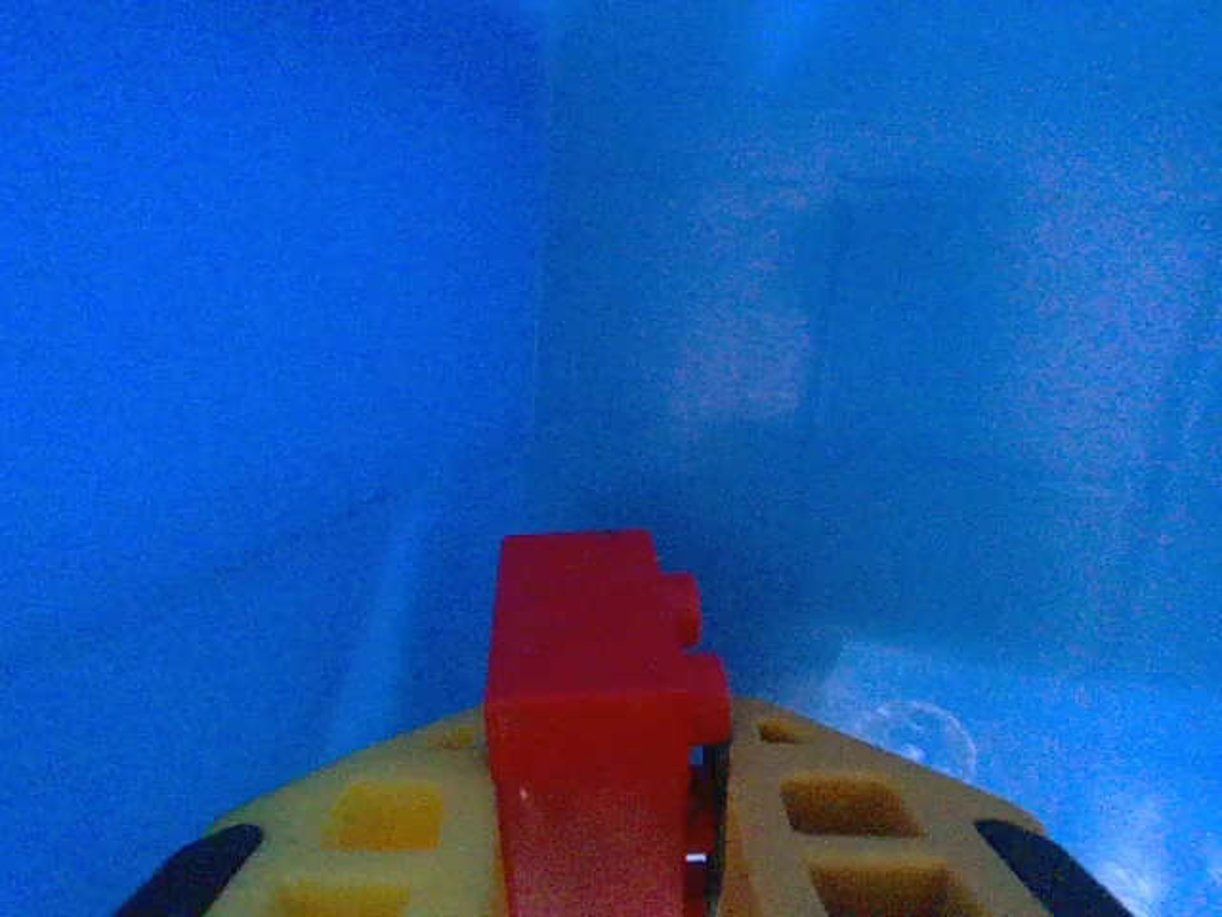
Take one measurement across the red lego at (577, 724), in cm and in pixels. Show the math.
Physical size ≈ 2.4 cm
Edges: (485, 724), (728, 724)
Size in pixels = 728 − 485 = 243 px
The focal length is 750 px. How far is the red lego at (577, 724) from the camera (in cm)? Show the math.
Distance = focal length × physical size / size in pixels = 750 × 2.4 / 243 = 7.4 cm
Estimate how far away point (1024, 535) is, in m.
0.098
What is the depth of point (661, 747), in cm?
7.1
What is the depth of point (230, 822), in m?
0.063
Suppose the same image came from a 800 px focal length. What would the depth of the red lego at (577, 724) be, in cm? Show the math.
Distance = focal length × physical size / size in pixels = 800 × 2.4 / 243 = 7.9 cm
